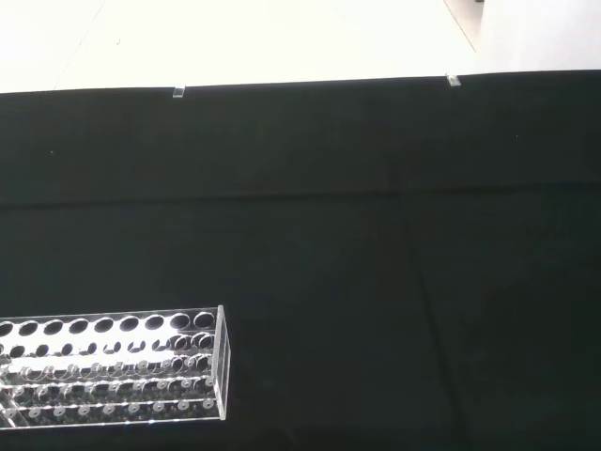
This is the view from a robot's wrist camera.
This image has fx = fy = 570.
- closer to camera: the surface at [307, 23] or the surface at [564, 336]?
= surface at [564, 336]
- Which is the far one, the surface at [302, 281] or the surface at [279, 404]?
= surface at [302, 281]
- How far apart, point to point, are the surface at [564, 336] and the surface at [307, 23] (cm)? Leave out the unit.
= 177.4
